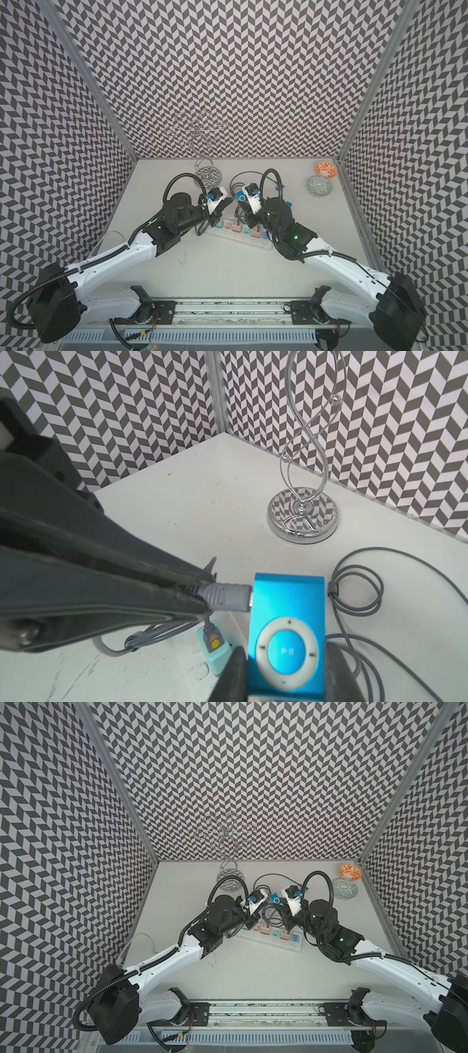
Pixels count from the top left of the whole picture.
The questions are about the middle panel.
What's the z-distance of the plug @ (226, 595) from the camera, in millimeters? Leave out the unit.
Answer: 107
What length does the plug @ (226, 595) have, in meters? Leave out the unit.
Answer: 0.023
